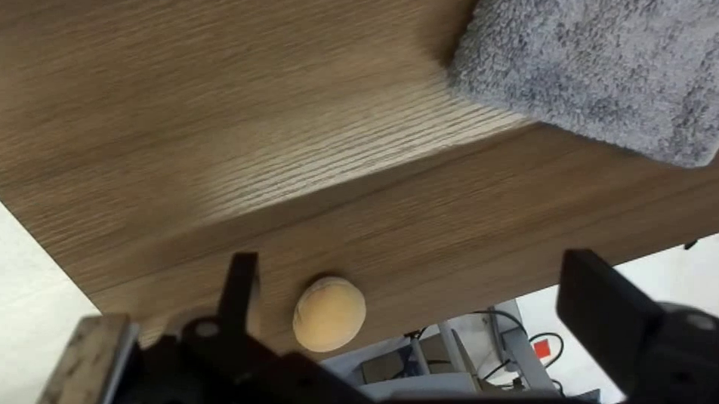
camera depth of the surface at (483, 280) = 39.9 centimeters.
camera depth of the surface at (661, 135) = 31.7 centimeters.
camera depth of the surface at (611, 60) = 28.4 centimeters.
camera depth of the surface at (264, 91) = 26.8 centimeters.
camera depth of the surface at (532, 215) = 36.7 centimeters.
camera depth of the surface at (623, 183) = 36.6 centimeters.
